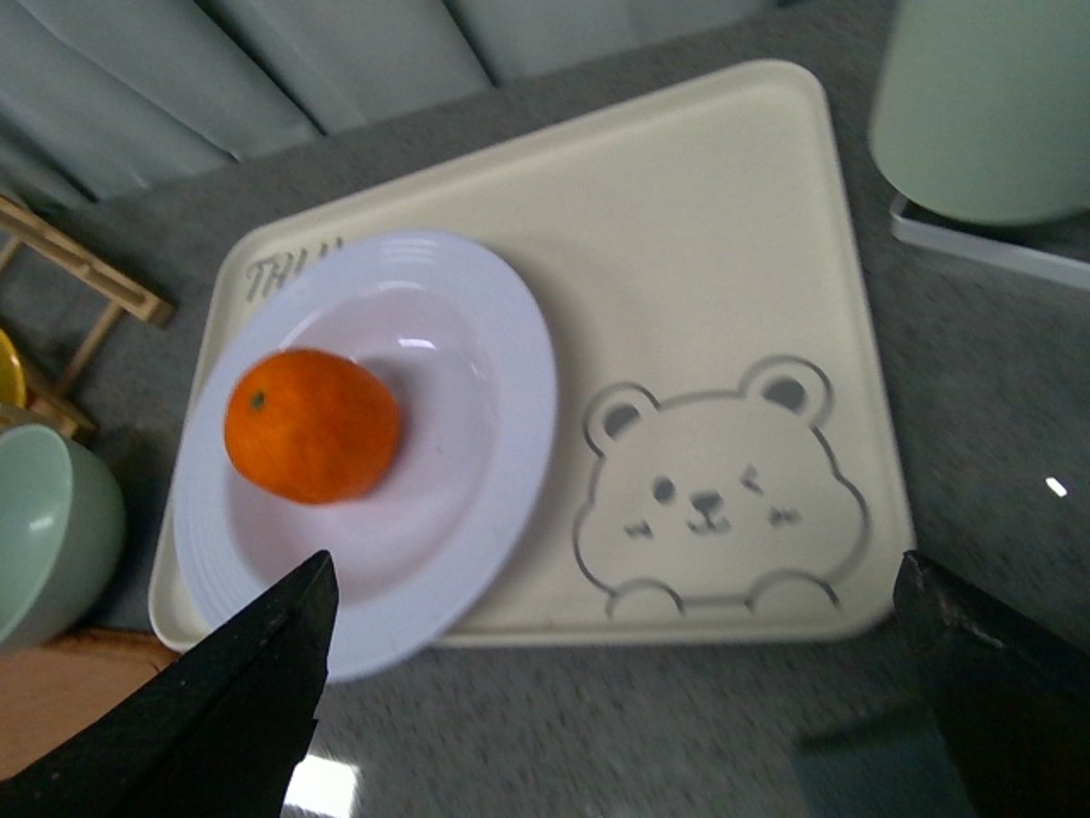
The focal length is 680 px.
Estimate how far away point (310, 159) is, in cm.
47.9
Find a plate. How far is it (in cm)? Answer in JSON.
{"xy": [426, 307], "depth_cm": 35.8}
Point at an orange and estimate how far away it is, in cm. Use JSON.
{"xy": [312, 425], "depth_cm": 29.3}
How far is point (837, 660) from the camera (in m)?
0.235
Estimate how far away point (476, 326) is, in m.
0.327
